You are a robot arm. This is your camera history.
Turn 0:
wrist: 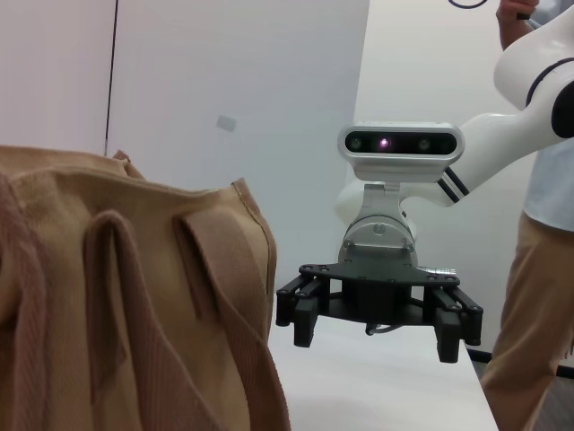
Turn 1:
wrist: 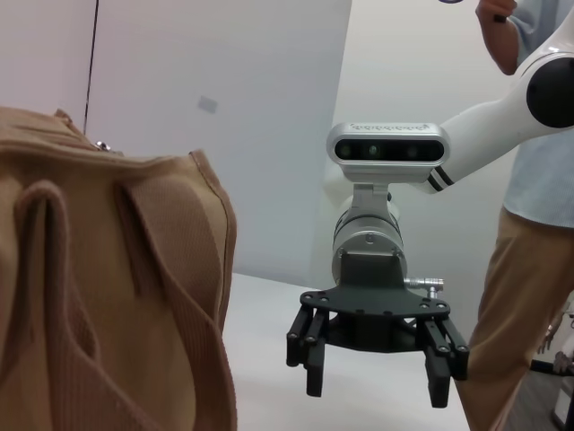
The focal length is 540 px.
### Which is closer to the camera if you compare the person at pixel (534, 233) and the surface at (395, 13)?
The person at pixel (534, 233).

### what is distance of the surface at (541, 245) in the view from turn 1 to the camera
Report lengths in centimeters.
Roughly 134.8 centimeters.

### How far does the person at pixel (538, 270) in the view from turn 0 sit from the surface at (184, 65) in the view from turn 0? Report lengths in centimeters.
Roughly 102.5 centimeters.

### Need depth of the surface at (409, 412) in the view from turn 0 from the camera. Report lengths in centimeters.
Roughly 61.6 centimeters.

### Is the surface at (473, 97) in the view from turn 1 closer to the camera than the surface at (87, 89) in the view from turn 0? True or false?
False.

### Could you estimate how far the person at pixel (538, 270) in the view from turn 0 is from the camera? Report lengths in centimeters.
Roughly 140.7 centimeters.

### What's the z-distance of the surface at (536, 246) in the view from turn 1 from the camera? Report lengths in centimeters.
Roughly 135.5 centimeters.

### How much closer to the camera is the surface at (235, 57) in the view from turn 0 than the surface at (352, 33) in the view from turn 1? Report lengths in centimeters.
116.3 centimeters.

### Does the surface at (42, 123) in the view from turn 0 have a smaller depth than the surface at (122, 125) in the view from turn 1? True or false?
True.

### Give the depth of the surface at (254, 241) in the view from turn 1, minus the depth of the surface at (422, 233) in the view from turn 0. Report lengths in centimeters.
-134.1 centimeters.

